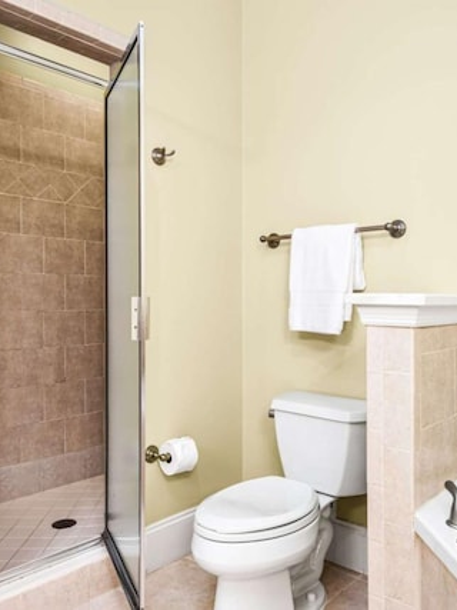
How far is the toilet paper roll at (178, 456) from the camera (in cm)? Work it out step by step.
Edges: (159, 451), (198, 451)
Actual size ≈ 16.8 cm
Apparent size = 198 - 159 = 39 px
Focal length ≈ 480 px
Depth = focal length · actual size / apparent size = 480 · 16.8 / 39 = 206.8 cm
